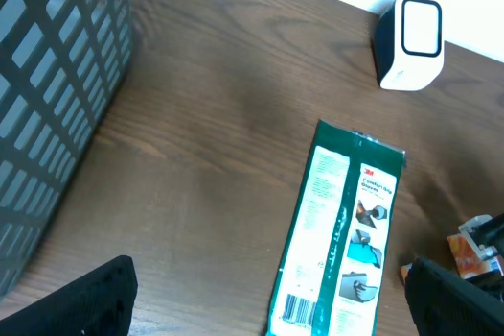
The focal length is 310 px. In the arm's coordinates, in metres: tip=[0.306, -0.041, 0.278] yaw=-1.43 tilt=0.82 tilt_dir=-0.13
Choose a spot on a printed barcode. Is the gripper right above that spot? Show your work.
Printed barcode: at (298, 315)
Spot straight below the gripper: (200, 270)
Gap right in the image ~ 0.115 m
Gap up in the image ~ -0.050 m
Image right, in the arm's axes = (cos(yaw), sin(yaw)) = (cos(-1.43), sin(-1.43)) = (0.140, -0.990)
Image up, in the arm's axes = (-sin(yaw), cos(yaw)) = (0.990, 0.140)
Move = gap right * image right + gap up * image up = 0.115 * (0.140, -0.990) + (-0.050) * (0.990, 0.140) = (-0.033, -0.121) m
Goal = tip + move = (0.306, -0.041) + (-0.033, -0.121) = (0.273, -0.162) m
Distance to move = sqrt((-0.033)**2 + (-0.121)**2) = 0.125 m
Lined up (within 0.02 m)? 0.125 >= 0.02, so no
